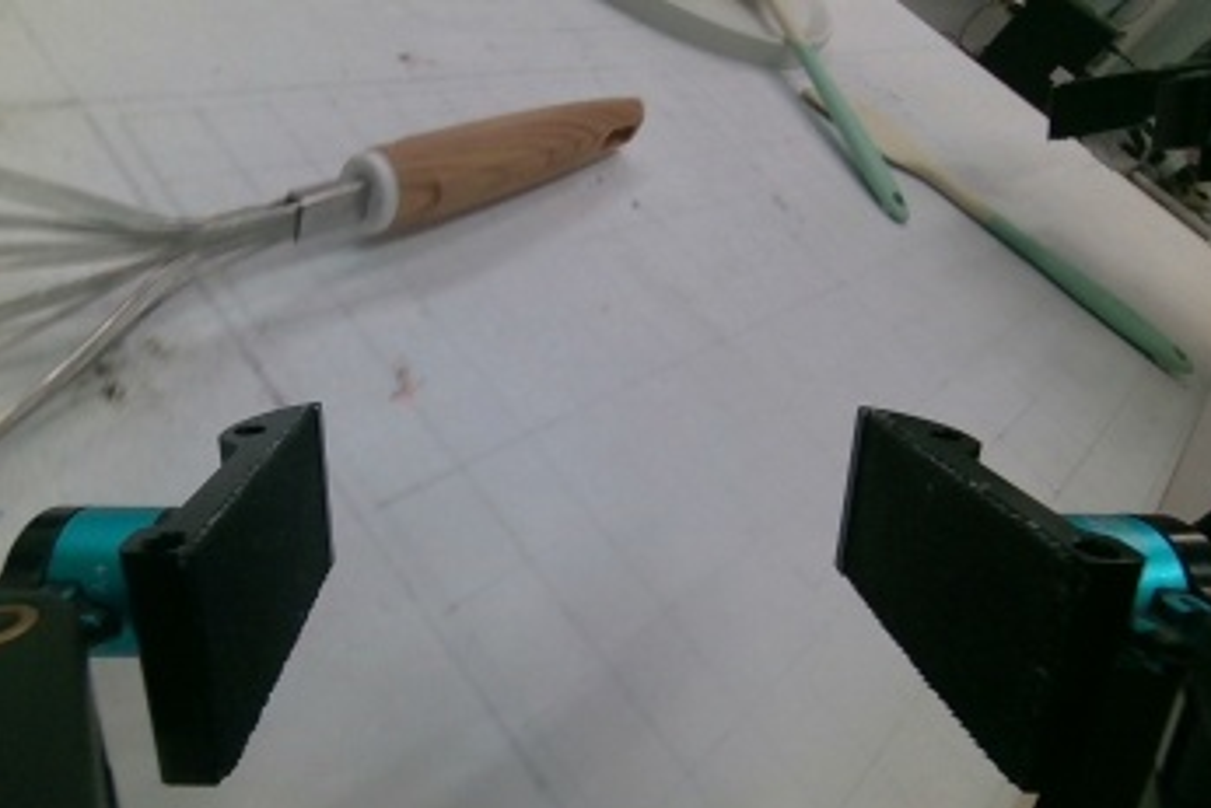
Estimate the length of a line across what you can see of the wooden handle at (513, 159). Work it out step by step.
True size ≈ 2.0 cm
Opposite edges: (503, 117), (521, 189)
Size in the image = √((521 - 503)² + (189 - 117)²) = 74 px
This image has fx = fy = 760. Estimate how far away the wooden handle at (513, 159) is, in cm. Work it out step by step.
Depth = focal length × true size / size in the image = 760 × 2.0 / 74 = 20.5 cm
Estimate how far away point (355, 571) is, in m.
0.137
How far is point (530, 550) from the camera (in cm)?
15.3
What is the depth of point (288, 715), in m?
0.118
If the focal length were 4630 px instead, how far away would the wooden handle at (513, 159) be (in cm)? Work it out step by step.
Depth = focal length × true size / size in the image = 4630 × 2.0 / 74 = 125.1 cm
